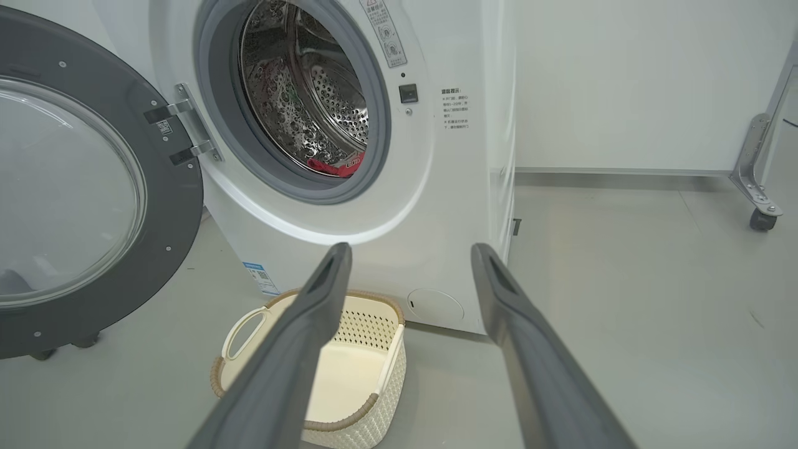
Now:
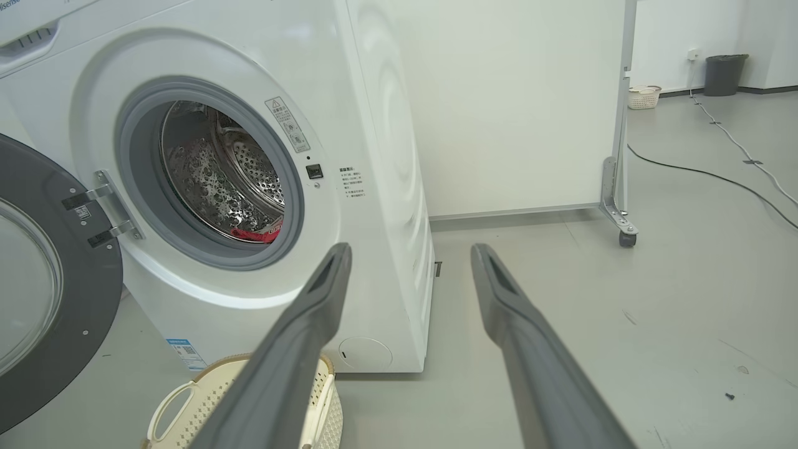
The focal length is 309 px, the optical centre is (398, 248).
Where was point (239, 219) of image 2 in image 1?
[314, 151]
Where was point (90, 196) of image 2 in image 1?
[171, 111]
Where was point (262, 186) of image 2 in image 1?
[337, 117]
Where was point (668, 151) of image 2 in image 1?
out of view
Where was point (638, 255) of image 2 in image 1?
[773, 243]
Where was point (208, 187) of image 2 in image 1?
[285, 114]
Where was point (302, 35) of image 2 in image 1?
out of view
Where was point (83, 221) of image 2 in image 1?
[165, 136]
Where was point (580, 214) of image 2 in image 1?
[700, 182]
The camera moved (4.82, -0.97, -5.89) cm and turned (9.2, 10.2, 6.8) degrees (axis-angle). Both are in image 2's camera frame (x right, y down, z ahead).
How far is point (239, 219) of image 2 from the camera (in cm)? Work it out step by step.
Match in image 1: (314, 151)
Lens distortion: small
Corrected for the turn = (314, 151) rotated by (-9.2, -10.2, -6.8) degrees = (247, 213)
Shift in x = 247 - 239 = 8 px, too small to triangulate
Depth: about 67.0 cm
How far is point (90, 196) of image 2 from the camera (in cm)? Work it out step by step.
Match in image 1: (171, 111)
Lens distortion: too large to triangulate
Depth: about 50.0 cm
